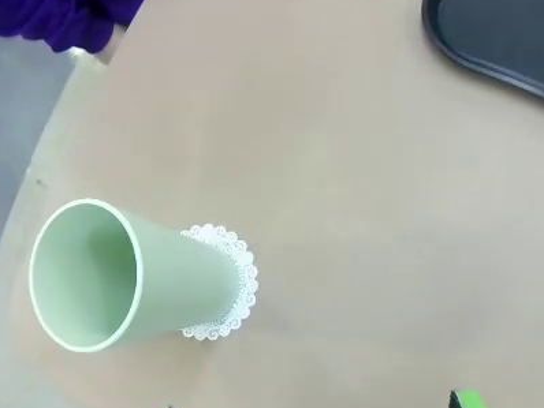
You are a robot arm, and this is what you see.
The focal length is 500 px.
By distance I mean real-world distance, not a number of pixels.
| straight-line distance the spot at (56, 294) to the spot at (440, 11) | 369 mm |
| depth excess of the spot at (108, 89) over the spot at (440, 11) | 105 mm |
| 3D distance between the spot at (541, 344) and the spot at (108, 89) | 468 mm |
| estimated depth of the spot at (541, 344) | 322 mm |
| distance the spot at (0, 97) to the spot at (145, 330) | 1990 mm |
